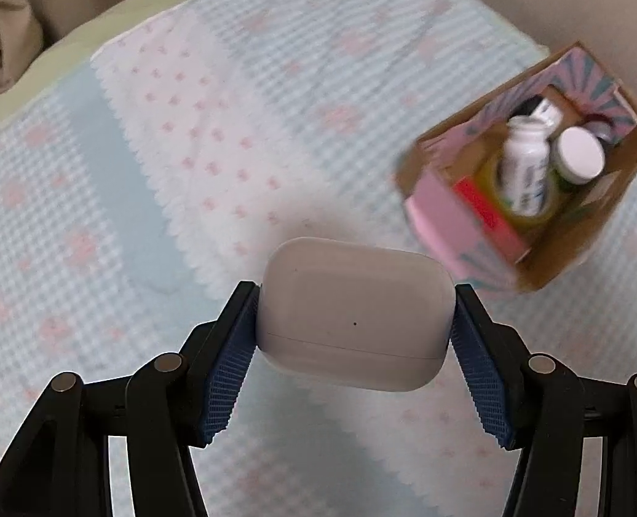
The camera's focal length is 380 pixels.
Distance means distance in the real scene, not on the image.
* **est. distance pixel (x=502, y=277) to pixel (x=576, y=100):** 31.7 cm
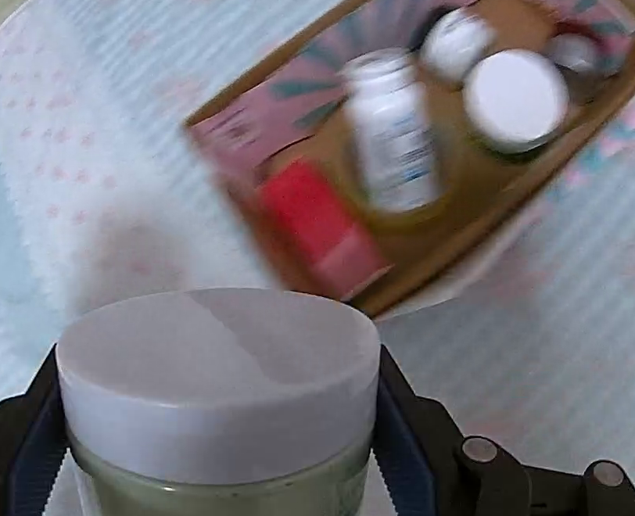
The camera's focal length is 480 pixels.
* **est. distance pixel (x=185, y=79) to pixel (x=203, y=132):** 14.7 cm
